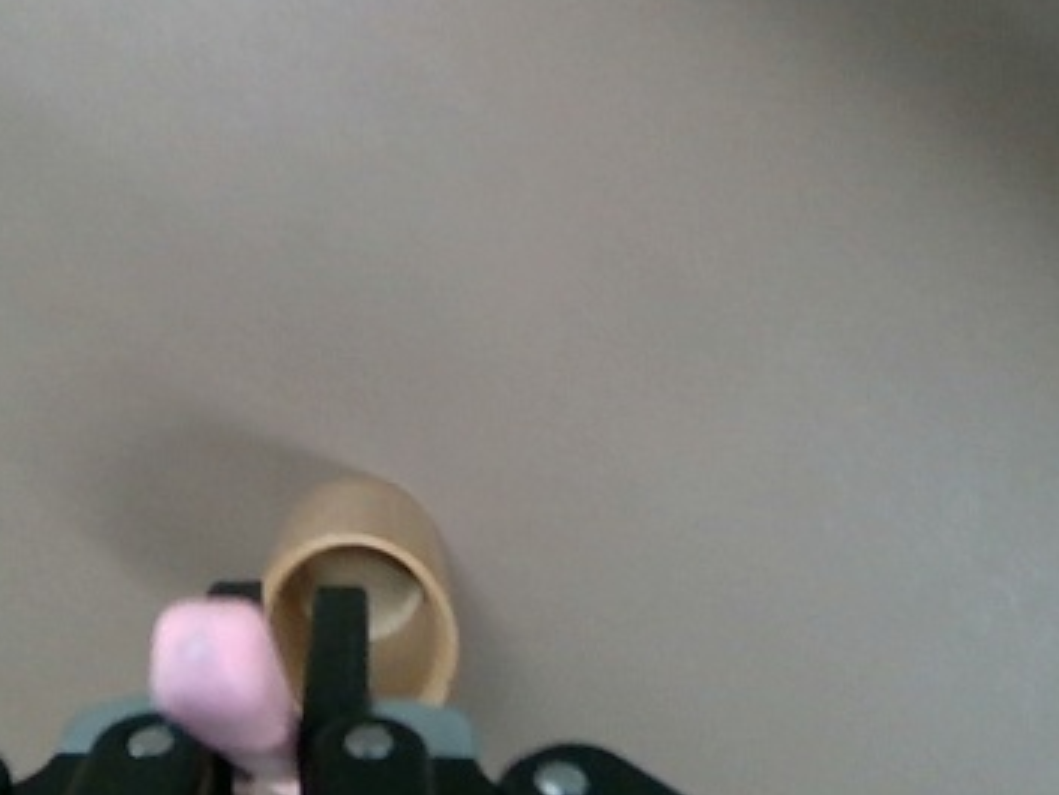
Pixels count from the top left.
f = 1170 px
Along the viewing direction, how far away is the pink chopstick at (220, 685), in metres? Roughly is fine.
Roughly 0.12 metres from the viewpoint.
